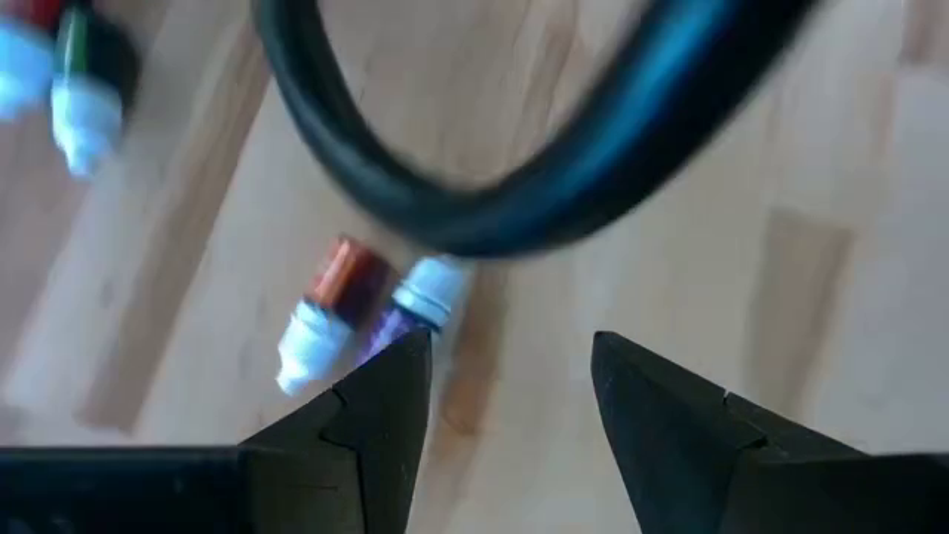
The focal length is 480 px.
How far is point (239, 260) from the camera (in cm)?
15.7
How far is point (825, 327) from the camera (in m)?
0.163
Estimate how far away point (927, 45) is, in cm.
18.0
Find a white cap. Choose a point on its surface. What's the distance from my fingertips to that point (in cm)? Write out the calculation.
Where the fingertips would meet: at (522, 355), depth ~ 11.0 cm
White cap: at (430, 289), depth ~ 14.3 cm
Ahead = object depth - fingertip depth = 14.3 - 11.0 = 3.3 cm
Right of the fingertips ~ -2.4 cm
Down from the fingertips ~ -1.4 cm
Distance = sqrt(ahead**2 + right**2 + down**2) = sqrt(3.3**2 + (-2.4)**2 + (-1.4)**2) = 4.3 cm
